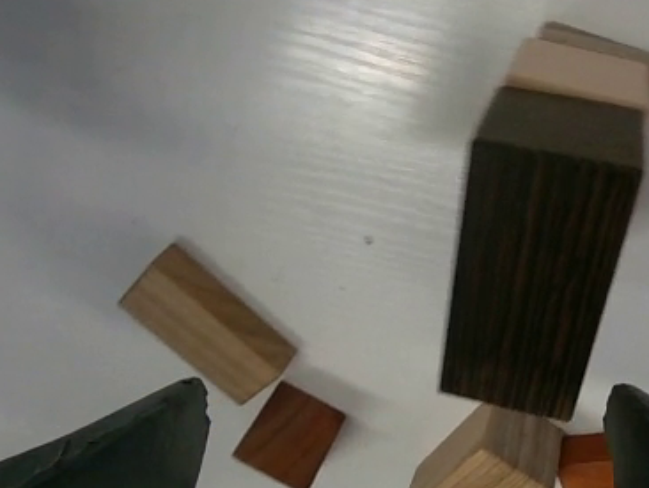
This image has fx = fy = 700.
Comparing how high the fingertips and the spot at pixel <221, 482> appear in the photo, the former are higher.
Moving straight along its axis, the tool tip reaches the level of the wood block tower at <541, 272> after 6 mm.
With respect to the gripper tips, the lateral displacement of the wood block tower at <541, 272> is 26 mm to the right.
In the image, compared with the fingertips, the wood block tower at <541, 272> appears higher.
